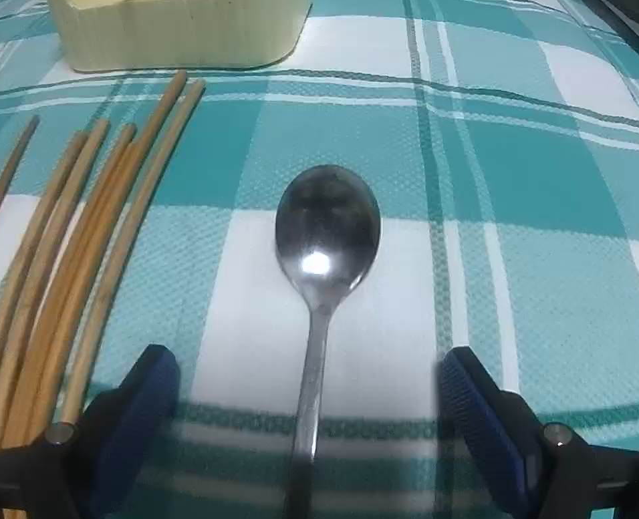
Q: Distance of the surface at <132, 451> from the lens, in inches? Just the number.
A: 2.9
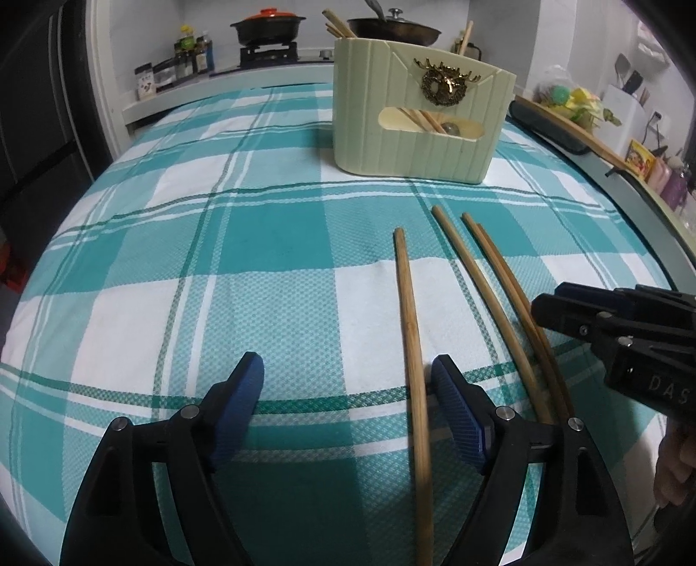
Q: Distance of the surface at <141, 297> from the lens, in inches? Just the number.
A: 5.3
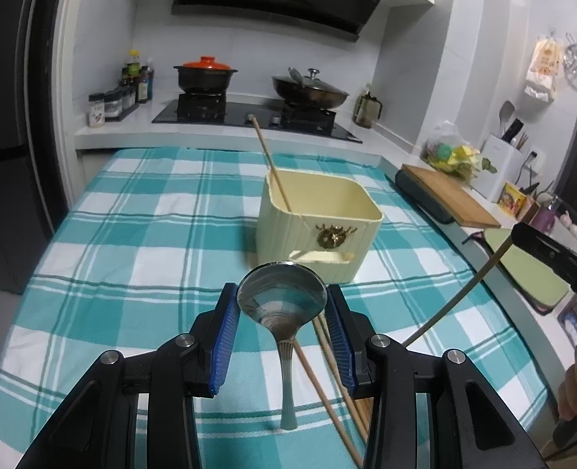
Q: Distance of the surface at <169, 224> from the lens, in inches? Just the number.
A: 16.5
